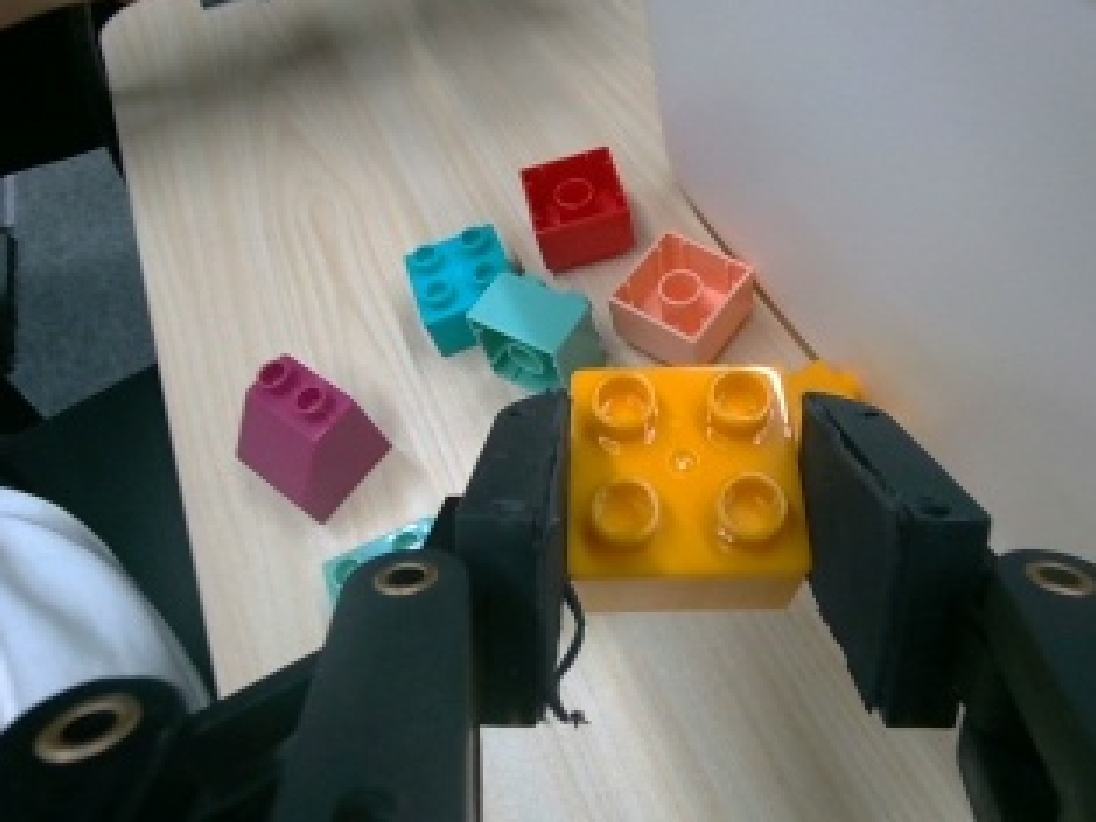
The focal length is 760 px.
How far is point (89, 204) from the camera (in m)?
1.270
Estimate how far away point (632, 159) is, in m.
0.287
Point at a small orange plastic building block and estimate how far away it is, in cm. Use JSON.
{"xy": [684, 299], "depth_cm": 23.4}
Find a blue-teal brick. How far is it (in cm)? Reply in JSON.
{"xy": [530, 320], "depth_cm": 21.4}
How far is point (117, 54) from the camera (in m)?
0.372
